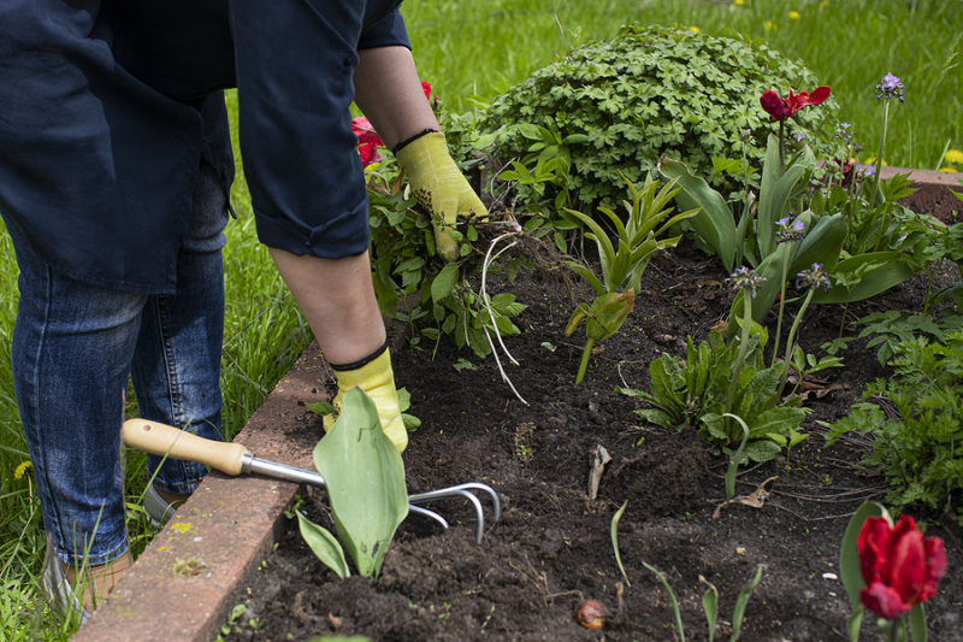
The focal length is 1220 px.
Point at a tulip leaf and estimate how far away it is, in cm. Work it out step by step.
Location: (362, 482)
Opposite edges: (353, 388), (374, 576)
Span in pixels = √((374 − 353)² + (576 − 388)²) = 189 px
Actual span ≈ 18.1 cm
Distance = focal length × actual span ÷ span in pixels = 1220 × 18.1 ÷ 189 = 116.8 cm
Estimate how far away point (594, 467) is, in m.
1.318
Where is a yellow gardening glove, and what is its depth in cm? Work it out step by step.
Location: (439, 188)
Opposite edges: (420, 136), (458, 257)
Span in pixels = √((458 − 420)² + (257 − 136)²) = 127 px
Actual span ≈ 15.4 cm
Distance = focal length × actual span ÷ span in pixels = 1220 × 15.4 ÷ 127 = 147.9 cm
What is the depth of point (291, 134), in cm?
112.0
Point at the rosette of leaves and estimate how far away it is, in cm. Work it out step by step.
Location: (649, 106)
Opposite edges: (483, 128), (815, 84)
Span in pixels = √((815 − 483)² + (128 − 84)²) = 335 px
Actual span ≈ 47.8 cm
Distance = focal length × actual span ÷ span in pixels = 1220 × 47.8 ÷ 335 = 174.1 cm
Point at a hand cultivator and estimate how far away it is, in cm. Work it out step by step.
Location: (277, 470)
Opposite edges: (122, 430), (501, 513)
Span in pixels = √((501 − 122)² + (513 − 430)²) = 388 px
Actual span ≈ 39.6 cm
Distance = focal length × actual span ÷ span in pixels = 1220 × 39.6 ÷ 388 = 124.5 cm
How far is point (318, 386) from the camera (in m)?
1.463
